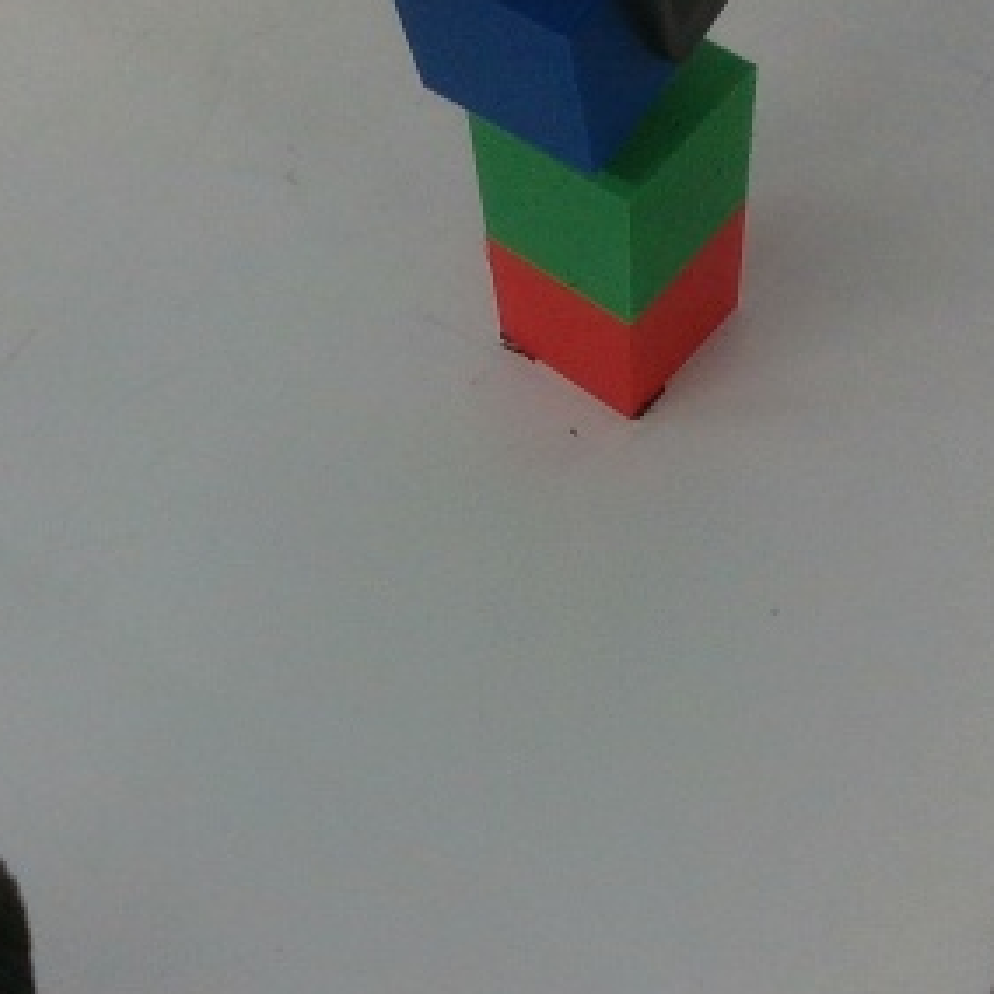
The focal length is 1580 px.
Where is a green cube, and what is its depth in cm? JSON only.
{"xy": [614, 225], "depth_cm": 38.1}
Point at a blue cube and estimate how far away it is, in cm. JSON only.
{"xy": [530, 40], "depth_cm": 32.7}
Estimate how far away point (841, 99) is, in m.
0.494
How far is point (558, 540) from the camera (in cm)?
44.6
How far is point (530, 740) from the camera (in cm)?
42.3
